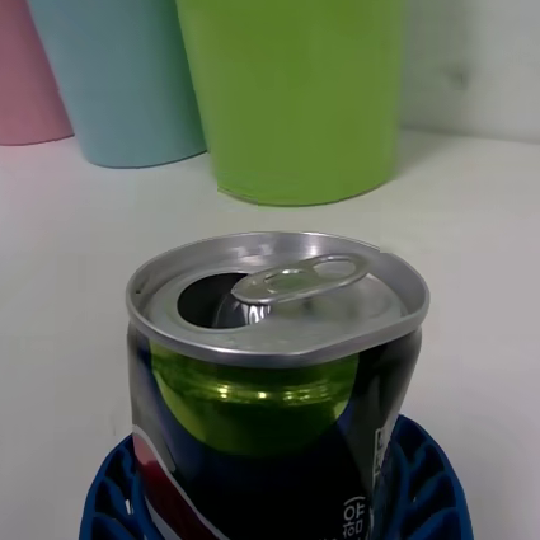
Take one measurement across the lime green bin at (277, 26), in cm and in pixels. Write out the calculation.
Actual span ≈ 14.0 cm
Edges: (182, 26), (400, 26)
Span in pixels = 400 − 182 = 218 px
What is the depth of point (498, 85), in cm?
38.9
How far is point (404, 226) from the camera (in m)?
0.315
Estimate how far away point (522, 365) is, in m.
0.213
